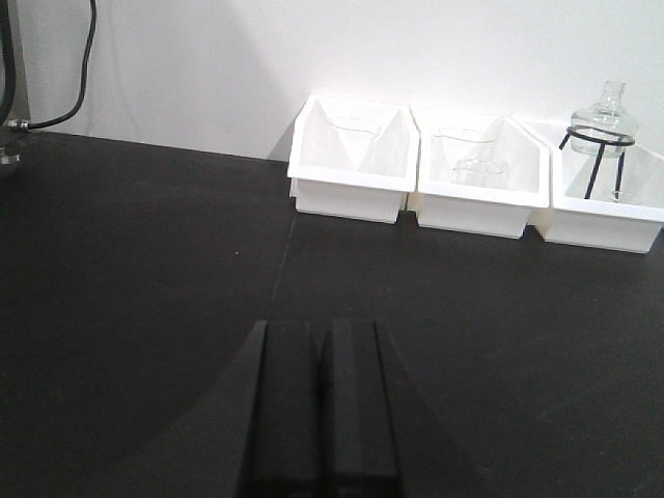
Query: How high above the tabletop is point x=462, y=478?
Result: 203 mm
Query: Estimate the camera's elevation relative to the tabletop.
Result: 258 mm
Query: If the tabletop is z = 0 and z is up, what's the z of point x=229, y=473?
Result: 203 mm
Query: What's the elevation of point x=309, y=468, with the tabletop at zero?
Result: 197 mm
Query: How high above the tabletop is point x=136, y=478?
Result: 202 mm
